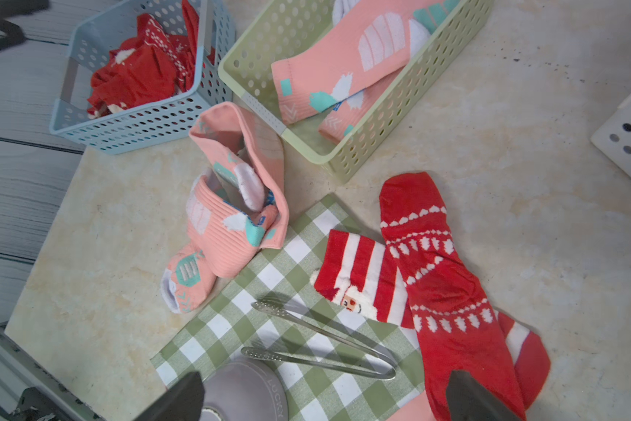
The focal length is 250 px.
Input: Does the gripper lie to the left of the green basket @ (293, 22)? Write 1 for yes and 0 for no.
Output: 0
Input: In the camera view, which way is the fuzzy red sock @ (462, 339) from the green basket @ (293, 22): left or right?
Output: right
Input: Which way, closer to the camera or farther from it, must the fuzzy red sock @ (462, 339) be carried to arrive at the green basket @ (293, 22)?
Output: farther
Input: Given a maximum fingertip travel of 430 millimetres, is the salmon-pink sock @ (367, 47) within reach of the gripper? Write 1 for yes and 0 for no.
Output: 1
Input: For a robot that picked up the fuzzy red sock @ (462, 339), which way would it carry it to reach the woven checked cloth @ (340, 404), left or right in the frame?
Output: left
